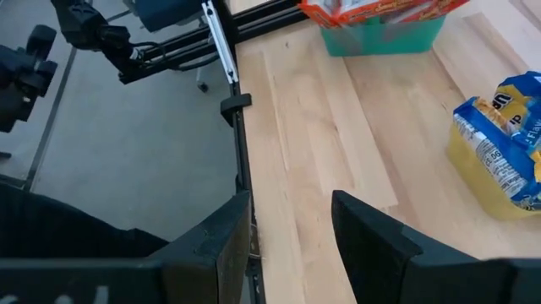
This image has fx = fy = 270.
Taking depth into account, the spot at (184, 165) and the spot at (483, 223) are 57.5 inches apart.
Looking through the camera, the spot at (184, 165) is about 62.3 inches away.
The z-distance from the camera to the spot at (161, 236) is 56.0 inches.
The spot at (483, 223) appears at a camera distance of 12.6 inches.
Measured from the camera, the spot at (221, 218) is 3.1 inches away.
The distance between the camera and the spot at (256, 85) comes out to 20.6 inches.
